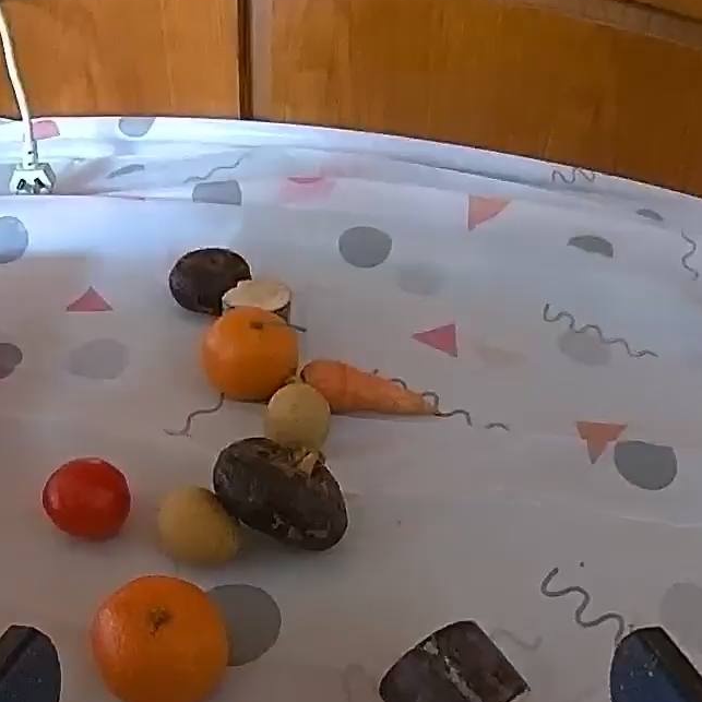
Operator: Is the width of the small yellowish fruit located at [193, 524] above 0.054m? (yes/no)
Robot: No
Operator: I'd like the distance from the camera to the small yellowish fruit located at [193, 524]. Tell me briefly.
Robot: About 0.219m from the camera.
